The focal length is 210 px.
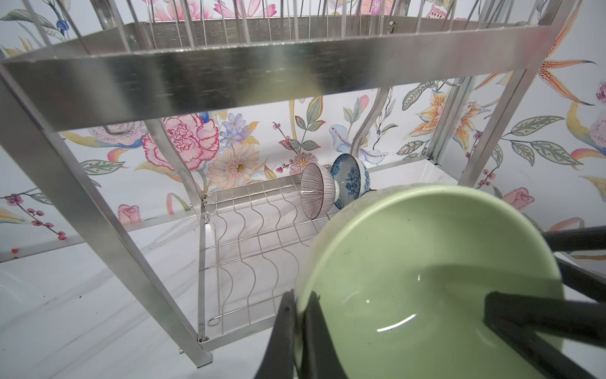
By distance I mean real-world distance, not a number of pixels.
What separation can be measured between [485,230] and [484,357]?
62mm

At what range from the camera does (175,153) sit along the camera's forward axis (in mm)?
349

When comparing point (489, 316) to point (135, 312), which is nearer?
point (489, 316)

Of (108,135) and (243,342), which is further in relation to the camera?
(108,135)

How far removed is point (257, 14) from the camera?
39.5cm

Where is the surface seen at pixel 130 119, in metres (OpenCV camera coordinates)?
(-0.092, -0.033, 0.116)

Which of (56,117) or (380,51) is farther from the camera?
(380,51)

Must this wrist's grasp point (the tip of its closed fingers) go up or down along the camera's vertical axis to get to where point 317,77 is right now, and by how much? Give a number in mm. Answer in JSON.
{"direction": "up", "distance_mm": 115}

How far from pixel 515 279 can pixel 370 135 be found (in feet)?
1.93

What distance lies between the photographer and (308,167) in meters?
0.48

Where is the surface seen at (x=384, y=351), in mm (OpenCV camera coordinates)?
(51, 94, 127)

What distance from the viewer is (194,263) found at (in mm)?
429

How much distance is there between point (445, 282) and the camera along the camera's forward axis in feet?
0.42

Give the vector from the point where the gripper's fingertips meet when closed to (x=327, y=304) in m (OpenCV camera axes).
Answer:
(0.017, 0.015, 0.029)

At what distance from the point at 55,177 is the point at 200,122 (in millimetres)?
374

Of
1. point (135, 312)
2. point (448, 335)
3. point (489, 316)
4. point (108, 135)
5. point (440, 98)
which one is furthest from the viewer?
point (440, 98)

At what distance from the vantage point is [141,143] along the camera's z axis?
44.9 cm

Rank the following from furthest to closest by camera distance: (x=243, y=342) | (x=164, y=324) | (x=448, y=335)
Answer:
1. (x=243, y=342)
2. (x=164, y=324)
3. (x=448, y=335)

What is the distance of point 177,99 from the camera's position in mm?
118

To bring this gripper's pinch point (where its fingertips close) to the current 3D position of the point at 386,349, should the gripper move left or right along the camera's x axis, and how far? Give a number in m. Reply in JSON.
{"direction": "right", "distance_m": 0.053}

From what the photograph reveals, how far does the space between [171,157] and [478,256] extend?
1.316ft

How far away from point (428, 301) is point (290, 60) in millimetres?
162

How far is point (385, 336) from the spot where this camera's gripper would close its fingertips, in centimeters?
7.5

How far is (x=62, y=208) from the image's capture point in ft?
0.44

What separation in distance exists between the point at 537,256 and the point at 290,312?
0.343 feet

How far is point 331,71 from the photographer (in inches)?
5.40

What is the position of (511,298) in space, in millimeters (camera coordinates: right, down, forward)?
(87, 44, 87)
